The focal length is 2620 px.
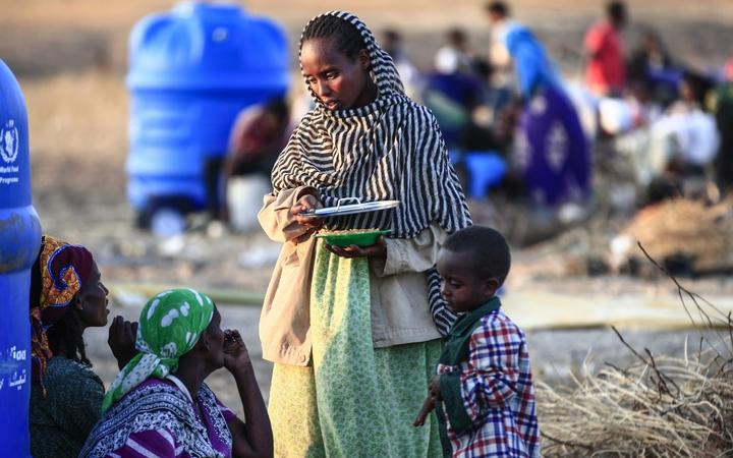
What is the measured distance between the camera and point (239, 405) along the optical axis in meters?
12.0

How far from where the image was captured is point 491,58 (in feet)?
106

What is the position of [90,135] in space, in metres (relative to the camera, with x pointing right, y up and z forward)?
(-4.25, 1.43, 40.34)

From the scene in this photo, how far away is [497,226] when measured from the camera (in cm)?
2344

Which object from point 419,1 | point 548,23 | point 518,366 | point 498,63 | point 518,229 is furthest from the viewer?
point 419,1

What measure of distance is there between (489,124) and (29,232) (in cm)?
1986

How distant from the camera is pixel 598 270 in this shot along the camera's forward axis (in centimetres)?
2070

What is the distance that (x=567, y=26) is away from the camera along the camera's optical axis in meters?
61.0

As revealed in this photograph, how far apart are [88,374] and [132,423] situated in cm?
77

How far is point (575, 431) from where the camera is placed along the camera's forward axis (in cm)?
953

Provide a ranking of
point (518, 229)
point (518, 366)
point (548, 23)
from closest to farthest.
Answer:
point (518, 366), point (518, 229), point (548, 23)

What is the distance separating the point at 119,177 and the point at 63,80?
55.2 ft

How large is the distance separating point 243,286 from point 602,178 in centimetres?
676

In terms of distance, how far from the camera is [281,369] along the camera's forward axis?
820cm

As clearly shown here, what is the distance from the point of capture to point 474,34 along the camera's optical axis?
2338 inches

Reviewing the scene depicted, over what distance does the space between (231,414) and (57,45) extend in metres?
56.4

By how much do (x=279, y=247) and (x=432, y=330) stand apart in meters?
14.8

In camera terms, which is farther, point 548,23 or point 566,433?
point 548,23

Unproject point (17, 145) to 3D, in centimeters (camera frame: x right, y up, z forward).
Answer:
(-85, 21, 641)

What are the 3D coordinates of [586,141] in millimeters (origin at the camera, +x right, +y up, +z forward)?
(2034, 803, 24203)

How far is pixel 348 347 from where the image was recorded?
7797 millimetres

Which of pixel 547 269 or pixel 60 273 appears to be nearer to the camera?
pixel 60 273
